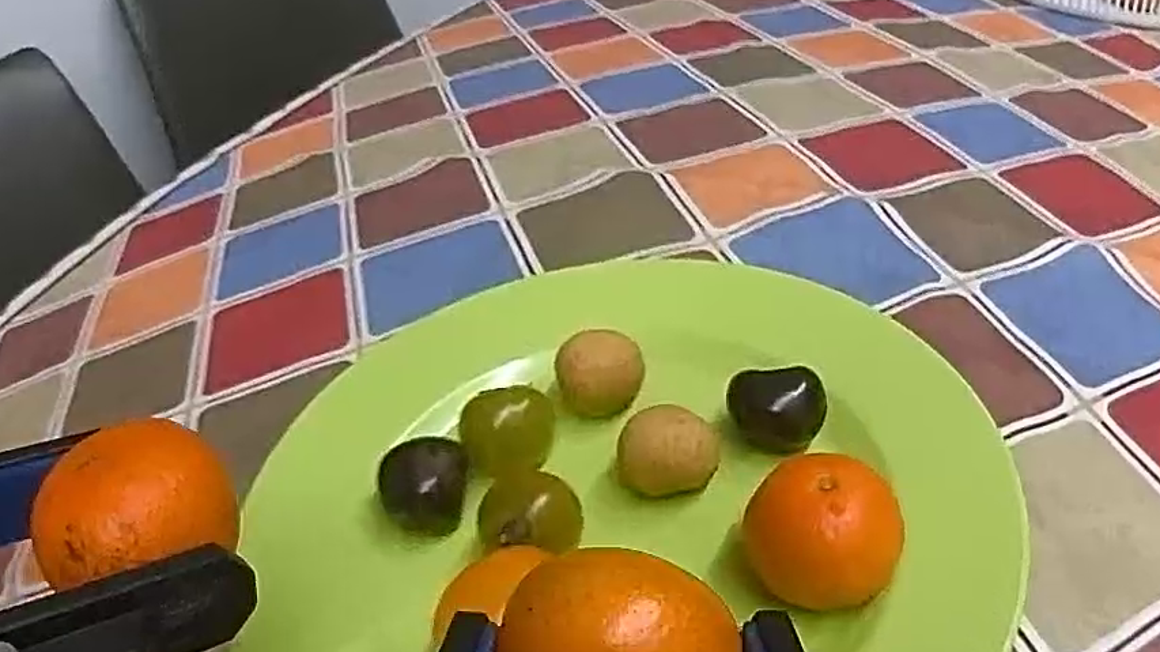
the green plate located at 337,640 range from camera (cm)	20.6
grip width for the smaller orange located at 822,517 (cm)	3.9
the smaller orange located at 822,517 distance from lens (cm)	19.0
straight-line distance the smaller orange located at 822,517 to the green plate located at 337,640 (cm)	12.7
